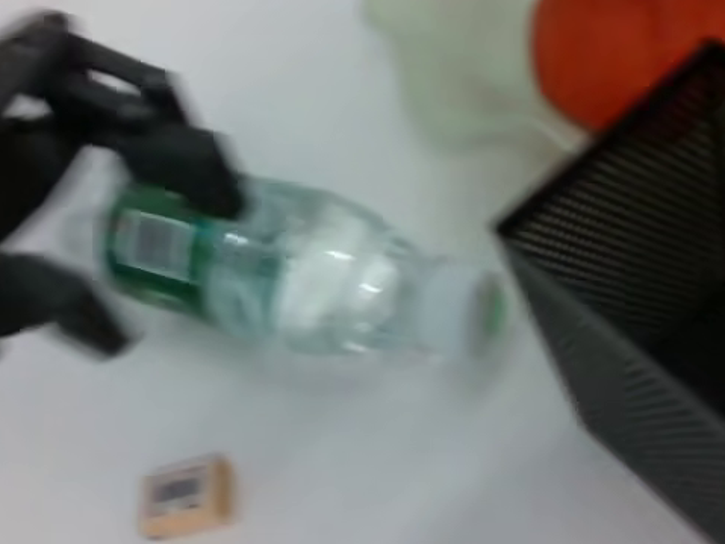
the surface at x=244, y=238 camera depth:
319 mm
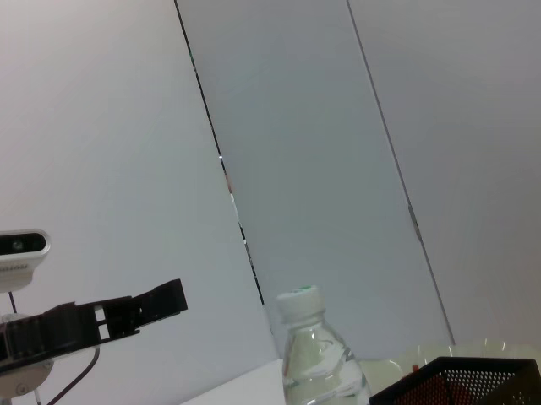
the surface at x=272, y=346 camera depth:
971 mm
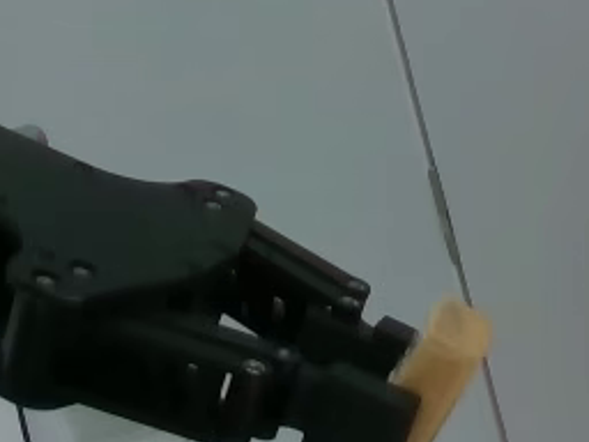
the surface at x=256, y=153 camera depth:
757 mm
